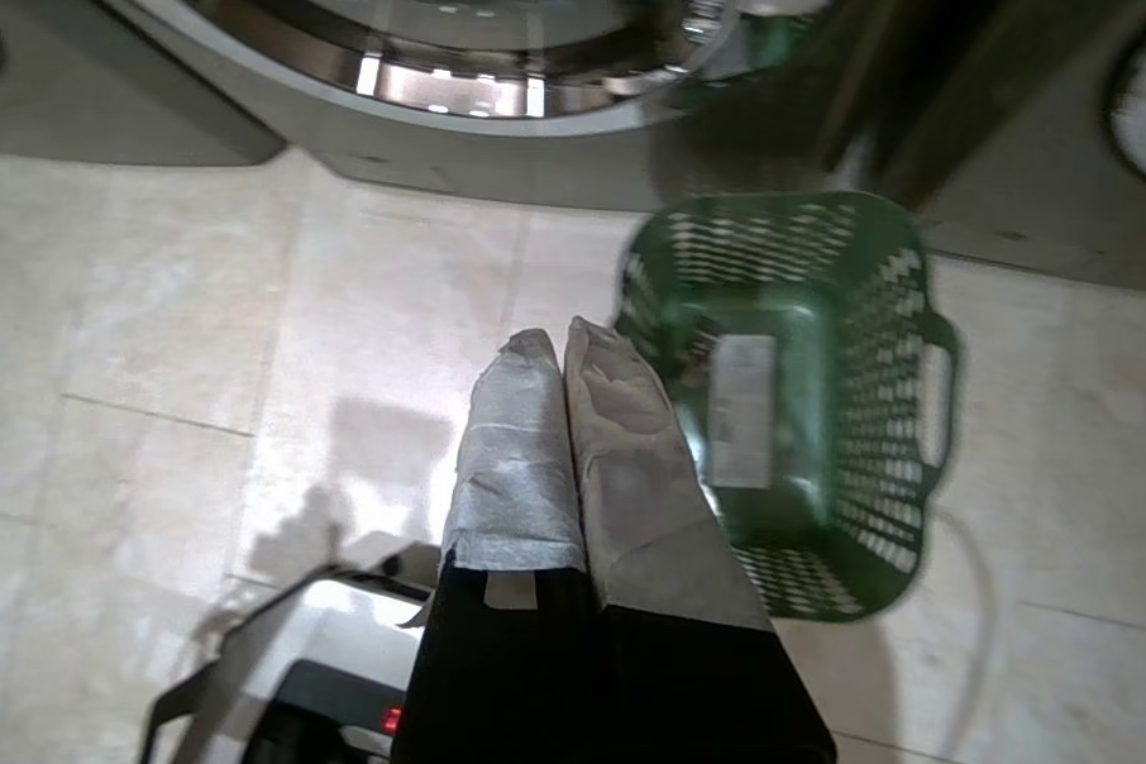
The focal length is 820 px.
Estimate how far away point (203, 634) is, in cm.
118.8
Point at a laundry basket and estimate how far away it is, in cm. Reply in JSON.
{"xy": [784, 326], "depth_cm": 102.8}
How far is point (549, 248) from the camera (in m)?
1.108
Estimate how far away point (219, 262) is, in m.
1.224
